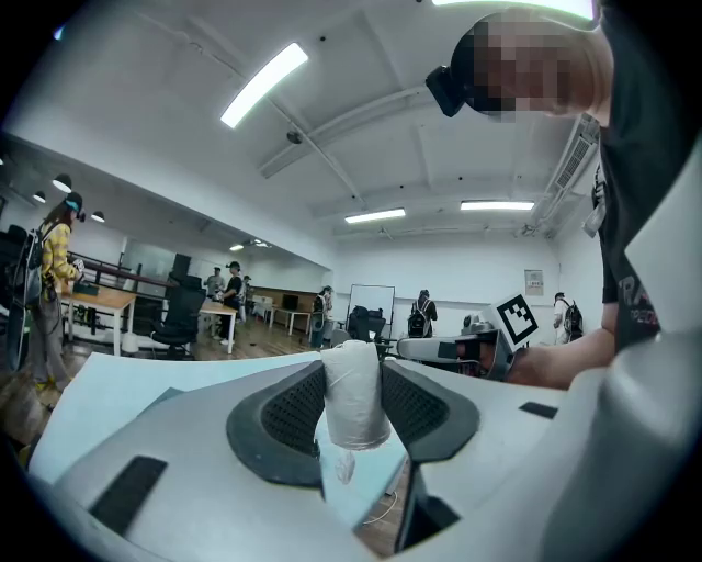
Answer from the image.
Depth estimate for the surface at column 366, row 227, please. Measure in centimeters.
419.2 cm
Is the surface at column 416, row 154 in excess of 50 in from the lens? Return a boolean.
True
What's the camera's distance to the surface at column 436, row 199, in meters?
2.688 m
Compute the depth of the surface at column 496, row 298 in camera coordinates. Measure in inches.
115.7 in
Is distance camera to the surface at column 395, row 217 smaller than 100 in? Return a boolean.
False
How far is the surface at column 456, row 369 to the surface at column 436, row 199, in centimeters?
329.5 cm
